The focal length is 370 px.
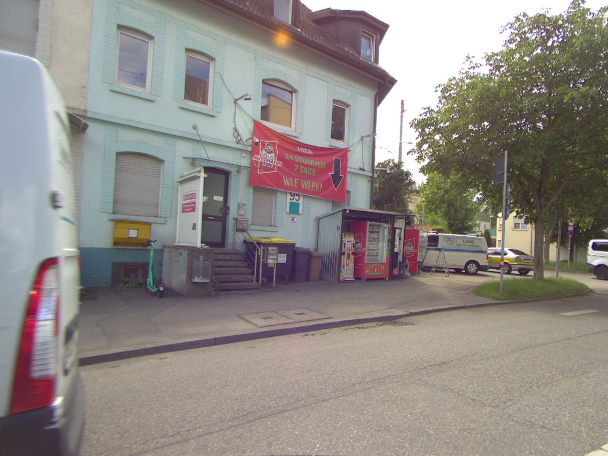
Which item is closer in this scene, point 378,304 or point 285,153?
point 378,304

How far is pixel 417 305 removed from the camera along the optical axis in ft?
29.3

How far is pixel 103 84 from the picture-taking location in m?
1.83

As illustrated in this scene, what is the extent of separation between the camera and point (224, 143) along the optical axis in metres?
10.9

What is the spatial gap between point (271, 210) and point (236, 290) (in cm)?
370

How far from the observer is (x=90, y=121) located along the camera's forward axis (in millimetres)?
1786

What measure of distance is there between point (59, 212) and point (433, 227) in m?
22.9

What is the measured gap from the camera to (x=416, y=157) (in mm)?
15242

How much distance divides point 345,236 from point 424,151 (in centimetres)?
558

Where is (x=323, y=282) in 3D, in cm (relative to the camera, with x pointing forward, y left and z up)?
(1134, -62, -160)

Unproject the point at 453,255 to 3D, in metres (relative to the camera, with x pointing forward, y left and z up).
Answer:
(18.93, -7.58, -1.36)

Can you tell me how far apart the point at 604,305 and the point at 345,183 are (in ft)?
27.4

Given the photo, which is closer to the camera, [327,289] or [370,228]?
[327,289]

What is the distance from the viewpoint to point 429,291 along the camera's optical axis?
11067 mm

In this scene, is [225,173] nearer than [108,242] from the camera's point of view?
No

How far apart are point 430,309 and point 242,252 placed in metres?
5.61

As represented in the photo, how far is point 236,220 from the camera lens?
36.9ft

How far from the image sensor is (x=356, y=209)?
1231cm

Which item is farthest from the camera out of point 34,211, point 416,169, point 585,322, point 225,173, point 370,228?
point 416,169

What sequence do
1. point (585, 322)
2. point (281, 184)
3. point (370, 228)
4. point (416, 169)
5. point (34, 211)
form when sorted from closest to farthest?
point (34, 211)
point (585, 322)
point (281, 184)
point (370, 228)
point (416, 169)

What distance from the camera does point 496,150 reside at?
12384mm

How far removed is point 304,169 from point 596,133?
974 cm

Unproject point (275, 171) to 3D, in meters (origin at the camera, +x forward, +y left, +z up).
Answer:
(11.95, 0.91, 1.74)
